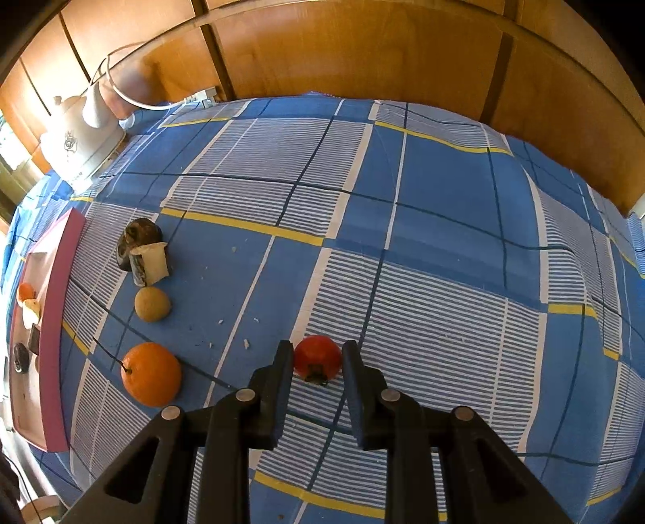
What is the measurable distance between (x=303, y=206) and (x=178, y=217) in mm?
116

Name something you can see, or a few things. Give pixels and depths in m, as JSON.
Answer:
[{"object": "thin stalk", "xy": [113, 357], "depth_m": 0.144}, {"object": "small tan round fruit", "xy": [152, 303], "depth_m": 0.143}, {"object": "dark dried calyx", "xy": [317, 375], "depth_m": 0.115}, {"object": "bench", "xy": [444, 202], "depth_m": 0.171}]

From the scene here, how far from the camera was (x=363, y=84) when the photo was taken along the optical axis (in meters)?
0.246

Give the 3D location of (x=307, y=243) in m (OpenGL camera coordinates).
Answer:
(-0.007, 0.026, -0.168)

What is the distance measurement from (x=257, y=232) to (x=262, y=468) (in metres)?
0.159

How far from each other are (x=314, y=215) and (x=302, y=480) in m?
0.175

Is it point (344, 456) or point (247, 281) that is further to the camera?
point (247, 281)

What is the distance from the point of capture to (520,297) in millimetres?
135

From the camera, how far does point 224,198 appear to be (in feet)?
0.641

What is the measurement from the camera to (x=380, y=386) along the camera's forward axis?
0.085 metres

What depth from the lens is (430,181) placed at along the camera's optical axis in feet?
0.591

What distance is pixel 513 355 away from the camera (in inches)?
4.78

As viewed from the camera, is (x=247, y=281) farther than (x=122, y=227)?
No

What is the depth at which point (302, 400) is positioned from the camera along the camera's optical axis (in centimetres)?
12.8

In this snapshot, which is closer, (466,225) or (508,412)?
(508,412)

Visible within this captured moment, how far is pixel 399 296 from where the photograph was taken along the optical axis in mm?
147

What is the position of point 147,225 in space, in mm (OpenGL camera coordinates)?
(-144, 47, -170)

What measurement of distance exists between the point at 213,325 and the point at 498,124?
40.1cm
